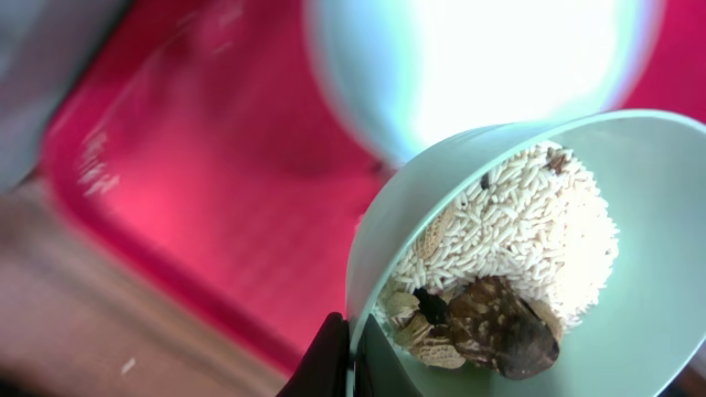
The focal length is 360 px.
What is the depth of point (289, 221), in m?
0.232
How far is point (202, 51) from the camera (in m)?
0.204
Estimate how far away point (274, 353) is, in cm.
25.3
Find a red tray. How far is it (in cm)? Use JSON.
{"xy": [212, 175], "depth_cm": 22.1}
